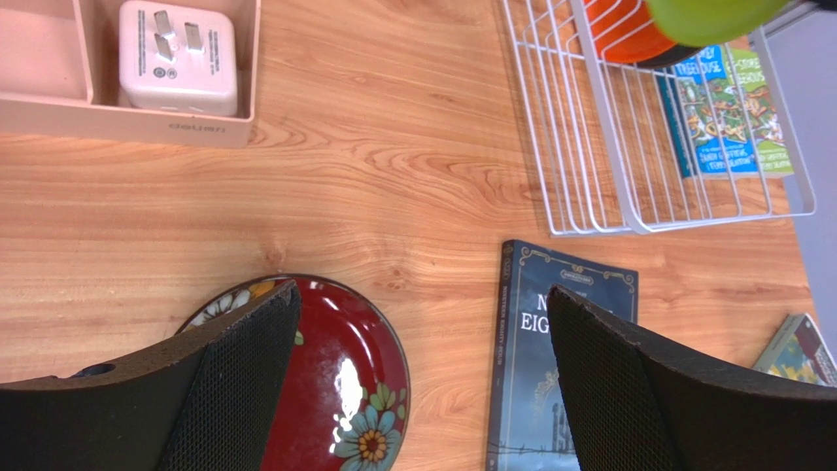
What's the lateral misalignment of the orange plate near (646, 43) relative to the jaws? Reply in plain English. Answer: 23.6 cm to the right, more or less.
What side-to-side motion aligns the claw with the dark red floral plate near (338, 429)? Reply in plain English. Answer: Approximately 5.6 cm to the left.
Robot, how far forward along the gripper's axis is the orange plate near (646, 43) from your fingertips? Reply in plain English. Answer: The orange plate near (646, 43): 37.3 cm.
